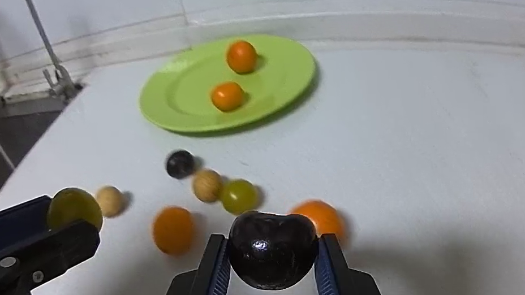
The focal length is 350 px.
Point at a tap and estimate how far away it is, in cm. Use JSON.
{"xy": [64, 89], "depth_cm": 51.2}
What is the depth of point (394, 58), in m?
0.425
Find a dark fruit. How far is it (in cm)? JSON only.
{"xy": [271, 250], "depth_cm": 10.7}
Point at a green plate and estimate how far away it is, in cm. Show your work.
Position in the image: (174, 102)
Opposite edges: (139, 102), (315, 65)
Size in the image = sqrt((315 - 139)^2 + (102 - 65)^2) = 180 px
Physical size ≈ 21.5 cm
Depth = focal length * physical size / size in the image = 350 * 21.5 / 180 = 41.8 cm
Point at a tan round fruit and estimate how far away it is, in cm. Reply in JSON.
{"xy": [205, 183], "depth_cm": 27.8}
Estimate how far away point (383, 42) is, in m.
0.465
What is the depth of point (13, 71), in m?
0.621
